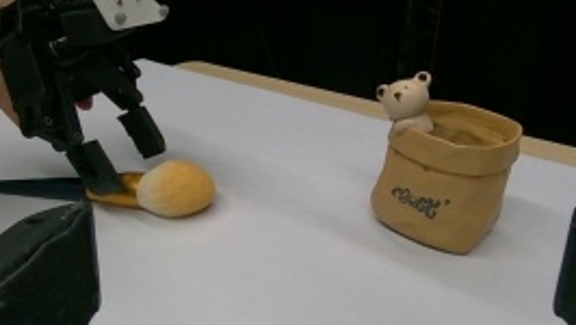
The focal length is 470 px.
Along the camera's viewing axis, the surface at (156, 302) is 26.3 centimeters out.
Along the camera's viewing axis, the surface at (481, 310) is 25.5 centimeters out.
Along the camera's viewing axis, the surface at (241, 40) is 152.6 centimeters out.
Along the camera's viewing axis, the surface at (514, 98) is 146.9 centimeters out.
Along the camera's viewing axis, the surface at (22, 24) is 28.5 centimeters out.
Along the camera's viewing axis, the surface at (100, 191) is 32.7 centimeters out.
